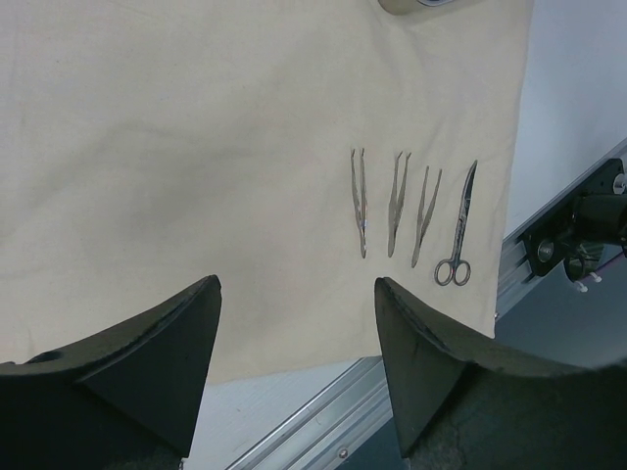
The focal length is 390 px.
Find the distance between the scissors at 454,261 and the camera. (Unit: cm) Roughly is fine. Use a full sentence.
The distance between the lens and the scissors at 454,261 is 42cm.
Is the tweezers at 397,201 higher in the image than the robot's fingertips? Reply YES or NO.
YES.
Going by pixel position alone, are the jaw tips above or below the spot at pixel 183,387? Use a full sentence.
In the image, the jaw tips are above the spot at pixel 183,387.
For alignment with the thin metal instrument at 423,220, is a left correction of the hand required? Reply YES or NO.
NO
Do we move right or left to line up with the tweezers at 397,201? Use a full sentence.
In the photo, the tweezers at 397,201 are found to the right of the gripper.
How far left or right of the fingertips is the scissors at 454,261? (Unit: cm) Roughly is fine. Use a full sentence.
The TCP must translate sideways to align with the scissors at 454,261, by 16cm to the right.
